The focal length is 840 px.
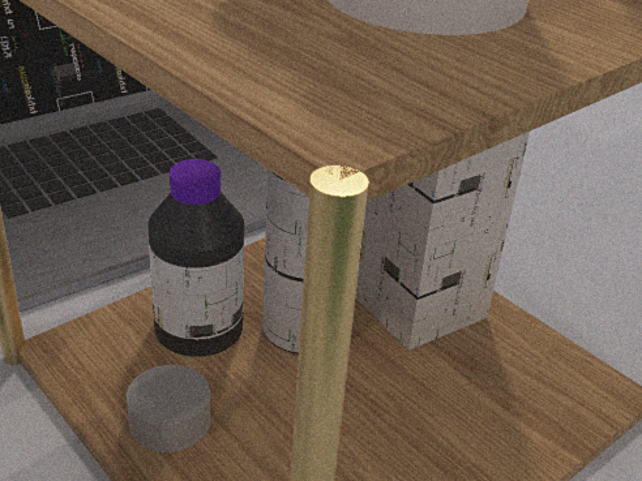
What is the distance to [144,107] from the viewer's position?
80.8 centimetres

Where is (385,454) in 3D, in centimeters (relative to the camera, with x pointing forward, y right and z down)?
(48.0, 3.7, 12.2)

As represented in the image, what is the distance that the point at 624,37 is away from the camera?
1.012ft

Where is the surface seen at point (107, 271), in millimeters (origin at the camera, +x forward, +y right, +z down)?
(599, -154, 23)

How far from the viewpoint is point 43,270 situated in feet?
1.94

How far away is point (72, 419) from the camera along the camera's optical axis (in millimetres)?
485

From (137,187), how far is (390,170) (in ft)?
1.63

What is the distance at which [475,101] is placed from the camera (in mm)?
256

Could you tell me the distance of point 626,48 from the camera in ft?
0.98

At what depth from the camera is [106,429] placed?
48.0cm

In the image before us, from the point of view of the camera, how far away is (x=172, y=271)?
0.50 meters

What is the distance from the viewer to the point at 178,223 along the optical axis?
0.49m

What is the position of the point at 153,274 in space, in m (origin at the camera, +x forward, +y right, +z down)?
(0.514, -0.103, 0.021)
